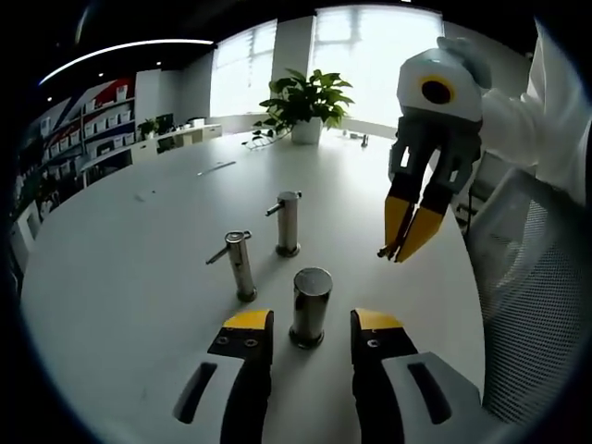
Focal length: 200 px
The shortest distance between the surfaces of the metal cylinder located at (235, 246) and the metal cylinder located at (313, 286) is 4 cm.
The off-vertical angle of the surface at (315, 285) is 89 degrees.
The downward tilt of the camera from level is 32 degrees.
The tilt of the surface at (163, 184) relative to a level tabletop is 0 degrees.
